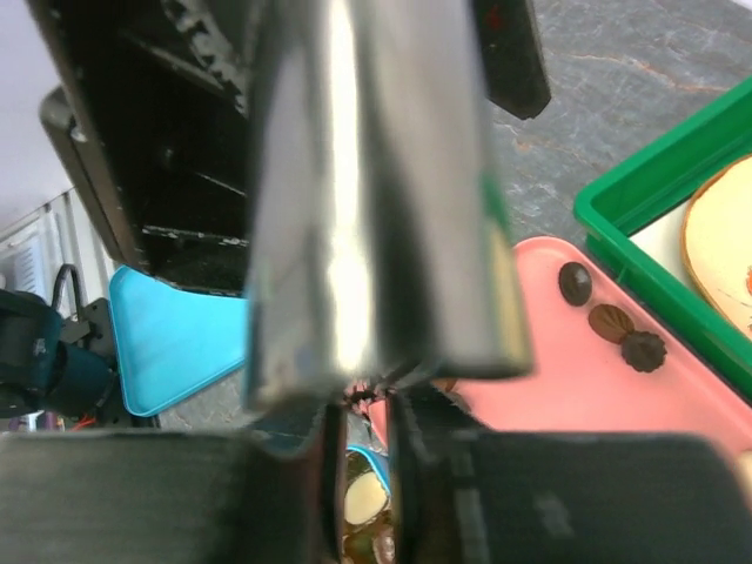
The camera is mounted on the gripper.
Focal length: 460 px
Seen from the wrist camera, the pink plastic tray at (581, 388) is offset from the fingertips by 157 millimetres right.
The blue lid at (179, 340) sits 366 millimetres from the gripper's fingertips.
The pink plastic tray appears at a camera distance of 340 millimetres.
